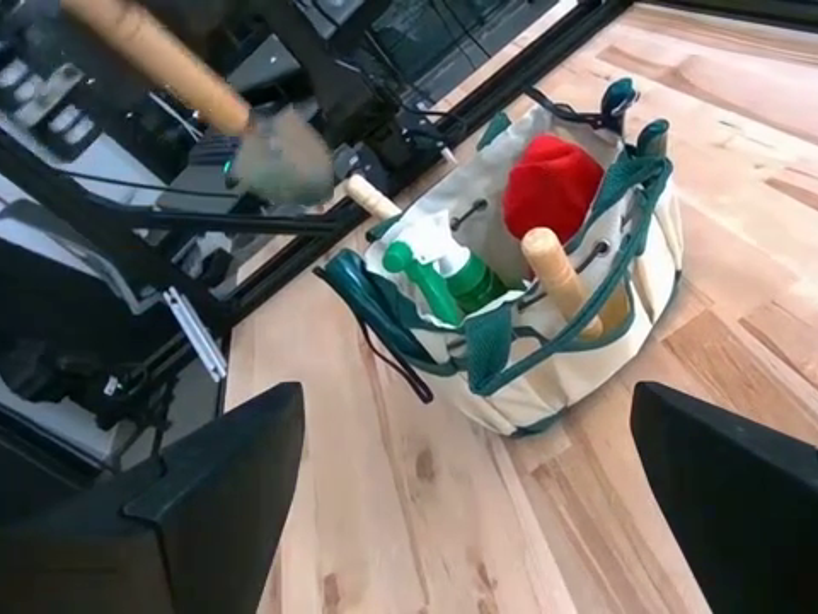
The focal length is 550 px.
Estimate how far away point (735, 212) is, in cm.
40.5
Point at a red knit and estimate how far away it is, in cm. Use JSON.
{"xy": [554, 179], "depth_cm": 30.1}
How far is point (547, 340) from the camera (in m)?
0.30
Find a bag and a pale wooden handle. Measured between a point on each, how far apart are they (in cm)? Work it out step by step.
Bag: at (508, 365), depth ~ 30.2 cm
Pale wooden handle: at (133, 45), depth ~ 23.4 cm
Offset across the image ~ 22.4 cm
Depth offset = 30.2 - 23.4 = 6.8 cm
Total distance = sqrt(offset across the image**2 + depth offset**2) = sqrt(22.4**2 + 6.8**2) = 23.4 cm
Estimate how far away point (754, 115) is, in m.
0.45
